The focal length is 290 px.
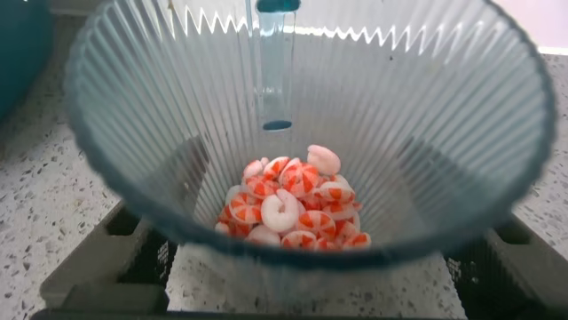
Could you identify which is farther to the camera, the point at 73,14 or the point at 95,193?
the point at 73,14

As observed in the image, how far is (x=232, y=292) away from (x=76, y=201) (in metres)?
0.093

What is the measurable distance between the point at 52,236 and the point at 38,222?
0.45 inches

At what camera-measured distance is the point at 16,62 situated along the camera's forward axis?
0.555 ft

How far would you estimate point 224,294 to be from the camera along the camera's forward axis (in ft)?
0.408

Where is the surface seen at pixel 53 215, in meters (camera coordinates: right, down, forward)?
(-0.113, 0.026, 0.141)

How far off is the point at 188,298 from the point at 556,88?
276 millimetres

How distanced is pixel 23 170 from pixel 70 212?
42 millimetres

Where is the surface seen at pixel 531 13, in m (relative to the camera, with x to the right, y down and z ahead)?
(0.180, -0.108, 0.206)

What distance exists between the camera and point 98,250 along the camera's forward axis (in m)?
0.071

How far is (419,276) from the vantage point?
132 millimetres

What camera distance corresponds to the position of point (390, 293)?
0.127 metres

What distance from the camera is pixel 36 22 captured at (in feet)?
0.586

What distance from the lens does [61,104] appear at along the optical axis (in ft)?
0.590

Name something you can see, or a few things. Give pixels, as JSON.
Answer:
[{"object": "solid", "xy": [293, 204]}, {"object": "cup", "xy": [133, 116]}]

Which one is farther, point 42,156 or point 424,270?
point 42,156

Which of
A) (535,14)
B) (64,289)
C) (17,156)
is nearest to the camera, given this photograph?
(64,289)

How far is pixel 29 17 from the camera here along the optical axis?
0.565 feet
